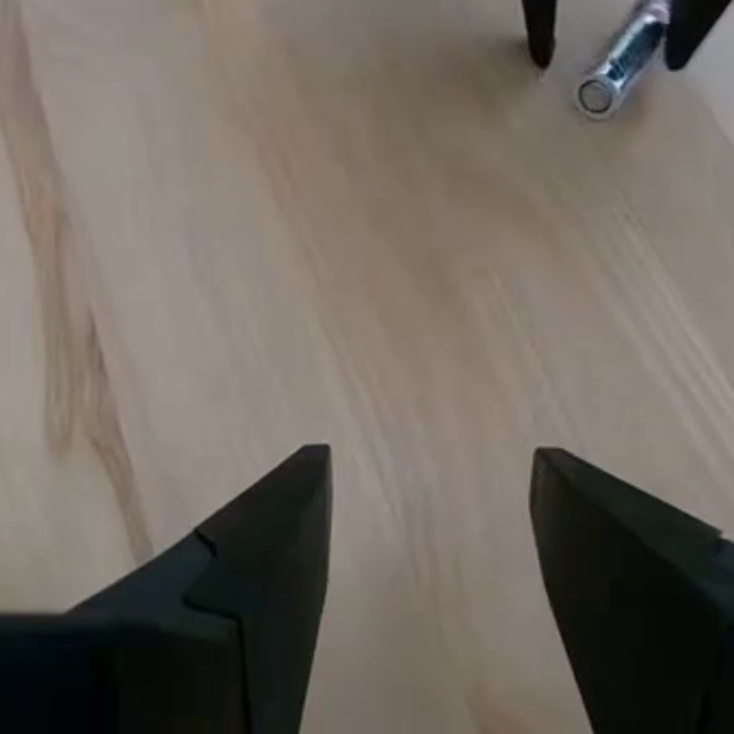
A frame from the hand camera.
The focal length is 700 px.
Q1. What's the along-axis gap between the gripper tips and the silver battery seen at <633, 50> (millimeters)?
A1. 120 mm

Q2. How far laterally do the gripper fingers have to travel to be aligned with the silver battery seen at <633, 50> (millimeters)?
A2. right 65 mm

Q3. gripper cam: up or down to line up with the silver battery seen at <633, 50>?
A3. up

